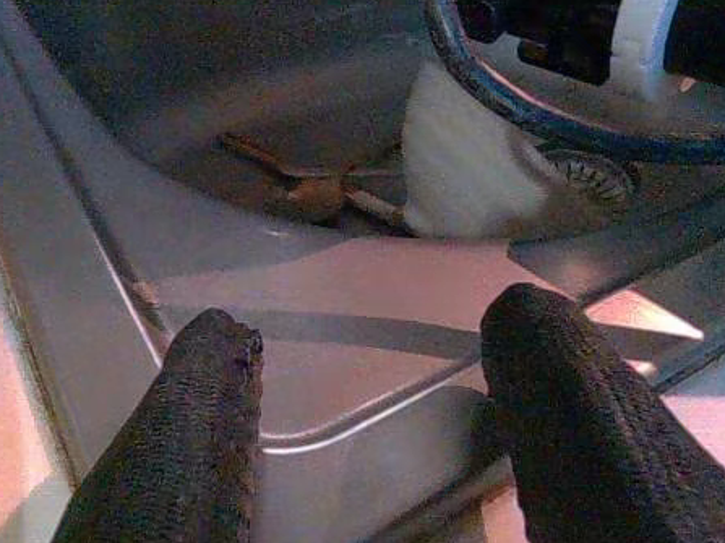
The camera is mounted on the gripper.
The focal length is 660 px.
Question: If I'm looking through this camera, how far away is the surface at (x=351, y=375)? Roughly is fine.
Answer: 115 mm

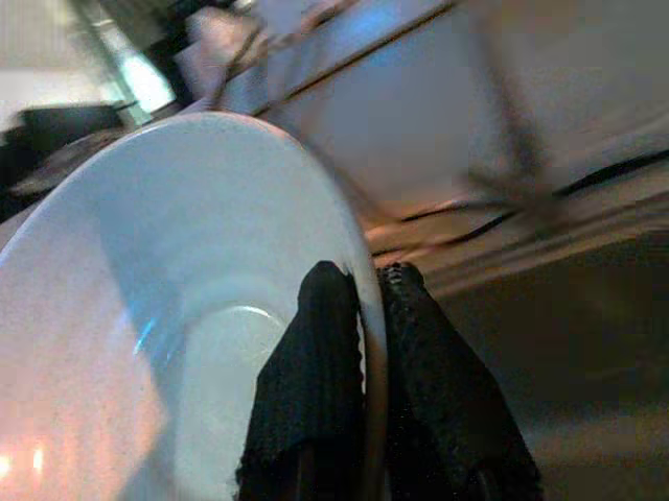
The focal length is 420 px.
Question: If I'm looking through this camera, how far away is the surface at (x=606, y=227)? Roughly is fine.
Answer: 318 mm

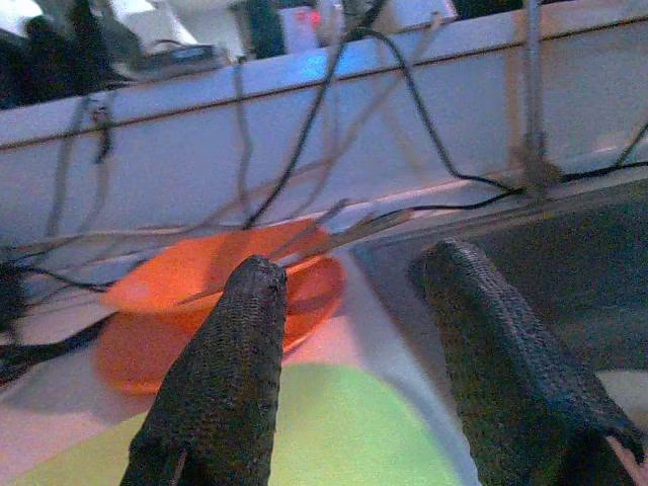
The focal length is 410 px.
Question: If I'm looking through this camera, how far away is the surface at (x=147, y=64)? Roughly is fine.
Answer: 436 mm

